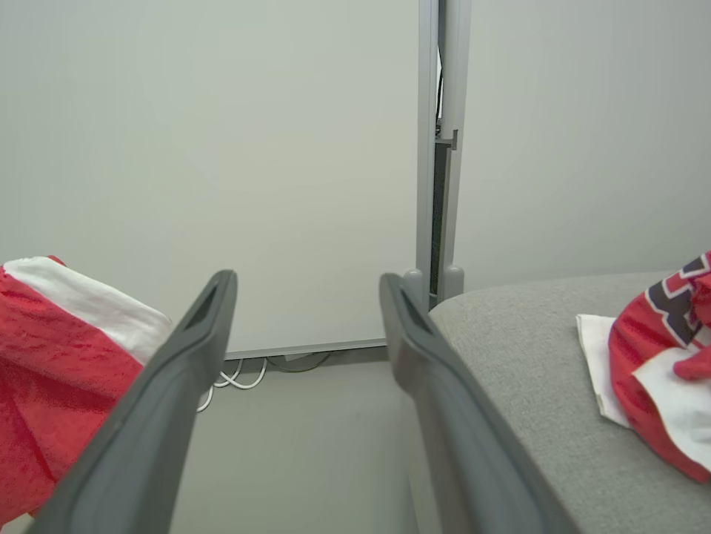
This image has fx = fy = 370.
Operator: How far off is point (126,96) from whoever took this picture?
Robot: Roughly 548 millimeters
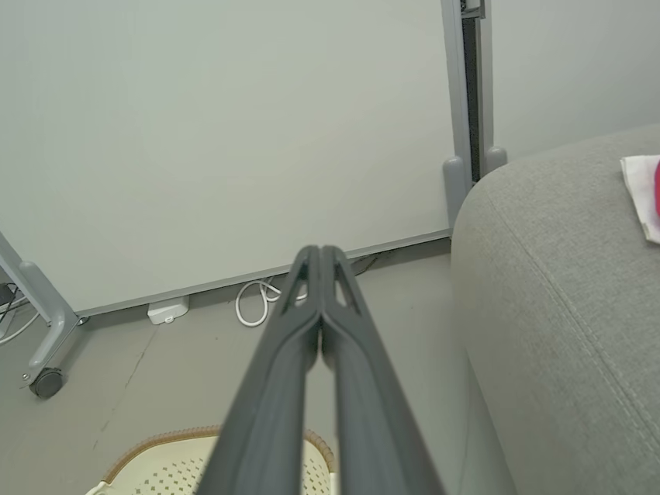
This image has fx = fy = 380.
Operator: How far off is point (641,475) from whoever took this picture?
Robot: Roughly 191 millimeters
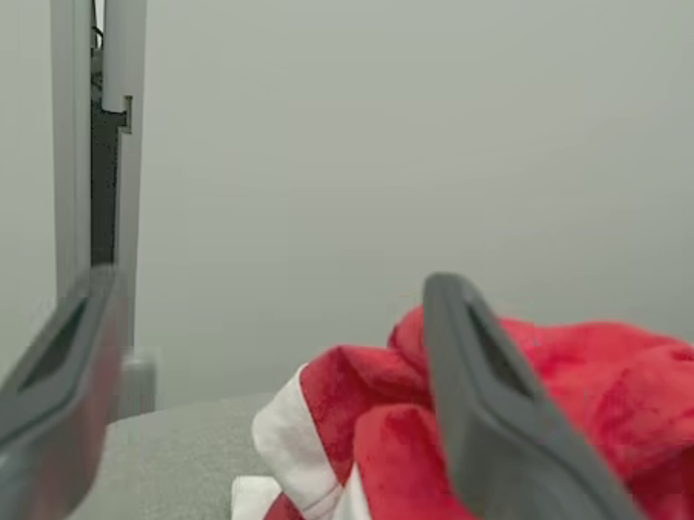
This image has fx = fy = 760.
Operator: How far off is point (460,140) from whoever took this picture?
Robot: Roughly 824 millimeters
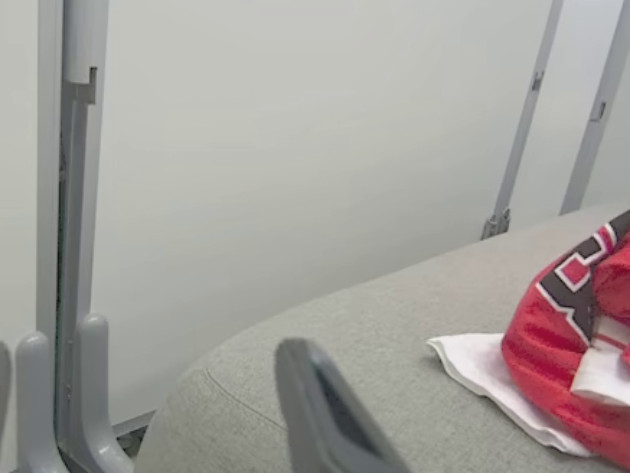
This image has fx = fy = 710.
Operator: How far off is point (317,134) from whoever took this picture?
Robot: Roughly 1000 millimeters
